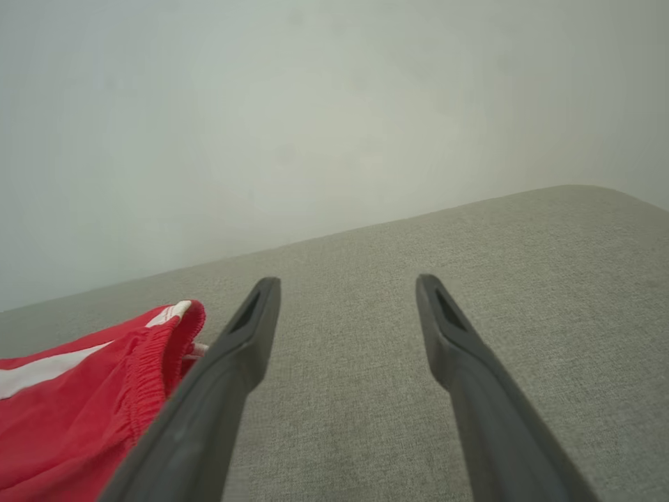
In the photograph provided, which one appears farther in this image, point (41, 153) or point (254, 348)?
point (41, 153)

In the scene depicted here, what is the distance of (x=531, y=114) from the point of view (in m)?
0.475

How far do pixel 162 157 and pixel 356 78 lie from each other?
0.307 meters

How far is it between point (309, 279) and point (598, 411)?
236 mm

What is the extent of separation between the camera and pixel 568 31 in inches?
16.74

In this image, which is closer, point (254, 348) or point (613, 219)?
point (254, 348)

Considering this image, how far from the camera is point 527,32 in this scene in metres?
0.430

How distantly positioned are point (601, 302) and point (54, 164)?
2.298 ft

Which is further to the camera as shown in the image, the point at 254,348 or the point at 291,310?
the point at 291,310

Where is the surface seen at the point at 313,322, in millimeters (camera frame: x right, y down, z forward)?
(-16, 56, 270)

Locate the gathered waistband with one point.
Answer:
[152,370]

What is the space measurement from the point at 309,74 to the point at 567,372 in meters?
0.452

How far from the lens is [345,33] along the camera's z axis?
443 mm

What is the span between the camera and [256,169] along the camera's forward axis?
1.726ft

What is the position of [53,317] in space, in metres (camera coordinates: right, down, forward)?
(-0.338, 0.080, 0.423)

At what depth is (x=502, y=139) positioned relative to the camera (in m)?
0.493

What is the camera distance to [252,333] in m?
0.085

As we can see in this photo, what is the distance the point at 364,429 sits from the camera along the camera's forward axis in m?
0.188
